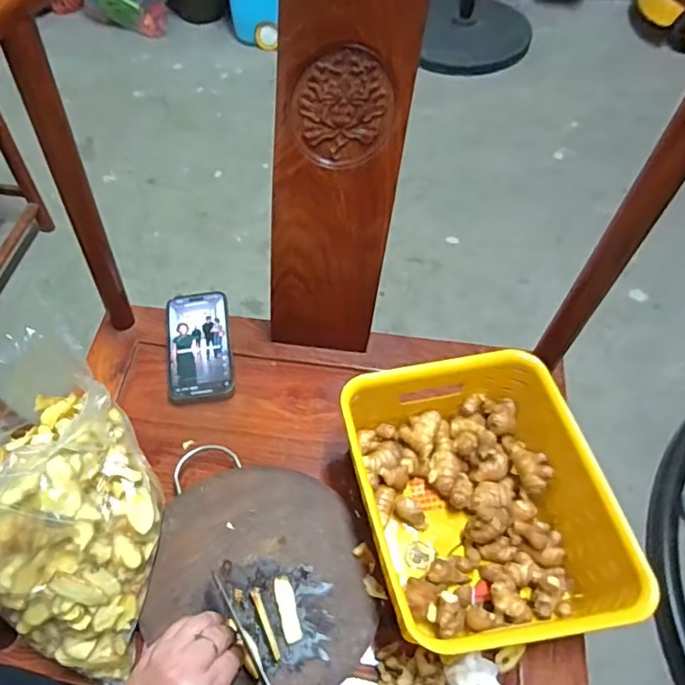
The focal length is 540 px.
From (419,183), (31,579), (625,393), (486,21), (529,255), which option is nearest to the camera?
(31,579)

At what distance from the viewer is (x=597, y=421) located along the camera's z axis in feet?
3.843

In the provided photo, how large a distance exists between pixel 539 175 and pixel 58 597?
4.886 ft

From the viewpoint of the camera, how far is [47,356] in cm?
48.0

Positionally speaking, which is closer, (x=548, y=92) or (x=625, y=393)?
(x=625, y=393)

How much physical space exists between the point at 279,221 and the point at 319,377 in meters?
0.184

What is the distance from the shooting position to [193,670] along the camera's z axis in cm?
34.5

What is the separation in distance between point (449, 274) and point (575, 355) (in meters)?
0.321

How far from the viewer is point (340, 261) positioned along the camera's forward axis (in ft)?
1.994

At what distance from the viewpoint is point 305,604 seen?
45.8 centimetres

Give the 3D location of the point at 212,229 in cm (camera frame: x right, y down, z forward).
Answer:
(-34.0, -27.7, 141.1)

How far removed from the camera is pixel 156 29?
186.4 cm

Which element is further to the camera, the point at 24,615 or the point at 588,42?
the point at 588,42

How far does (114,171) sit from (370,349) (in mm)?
1099

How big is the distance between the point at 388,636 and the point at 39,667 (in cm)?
33.6

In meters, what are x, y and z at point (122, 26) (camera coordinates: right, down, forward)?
(-0.725, -0.996, 1.846)

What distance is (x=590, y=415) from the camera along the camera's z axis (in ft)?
3.878

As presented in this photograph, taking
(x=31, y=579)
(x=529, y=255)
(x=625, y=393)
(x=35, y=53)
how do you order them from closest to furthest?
(x=31, y=579) → (x=35, y=53) → (x=625, y=393) → (x=529, y=255)

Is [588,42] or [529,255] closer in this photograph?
[529,255]

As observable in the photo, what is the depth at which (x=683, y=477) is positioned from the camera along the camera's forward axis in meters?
1.046

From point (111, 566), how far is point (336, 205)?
404mm

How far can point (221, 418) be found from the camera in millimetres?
613

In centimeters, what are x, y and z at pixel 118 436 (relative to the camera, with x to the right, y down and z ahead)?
(-21.7, 9.1, 48.9)
